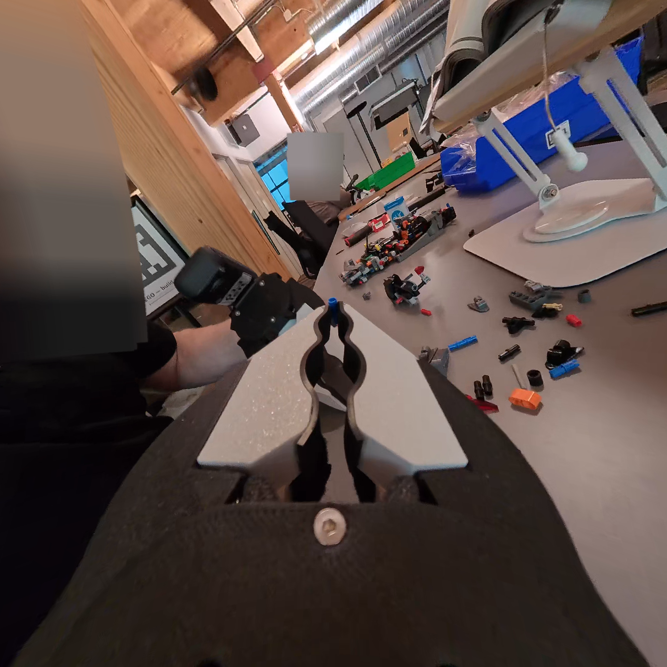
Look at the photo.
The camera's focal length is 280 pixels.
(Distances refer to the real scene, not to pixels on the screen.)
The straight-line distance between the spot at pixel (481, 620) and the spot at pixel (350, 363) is 72 millimeters.
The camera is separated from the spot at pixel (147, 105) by 664 millimeters.
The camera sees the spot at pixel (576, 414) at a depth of 152 millimeters.
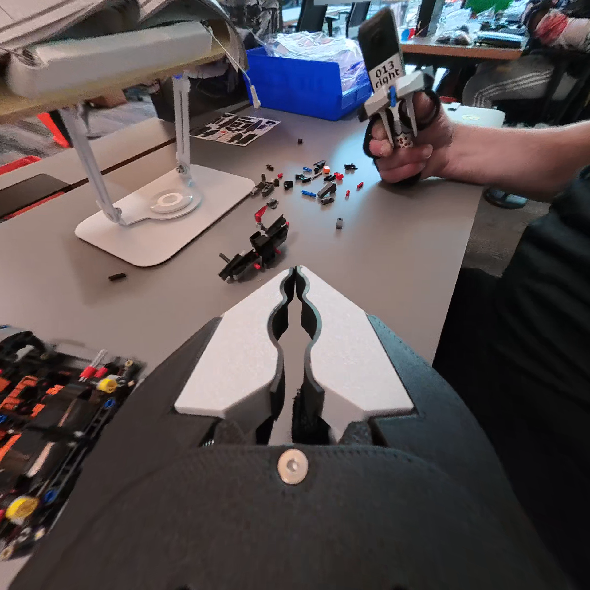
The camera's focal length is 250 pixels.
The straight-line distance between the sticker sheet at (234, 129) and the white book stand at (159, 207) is 334 millimeters.
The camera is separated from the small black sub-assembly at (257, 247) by 266 millimeters.
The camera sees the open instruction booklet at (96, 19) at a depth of 198 millimeters.
